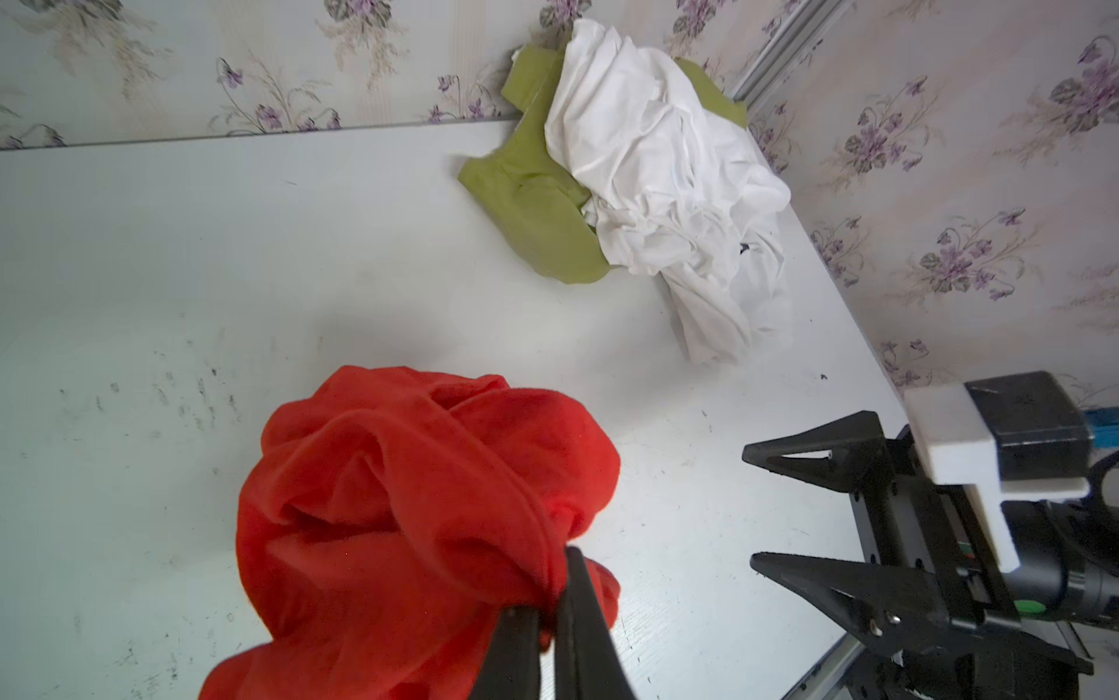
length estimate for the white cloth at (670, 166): 16.9 inches
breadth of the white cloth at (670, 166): 8.8 inches
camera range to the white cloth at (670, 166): 17.3 inches
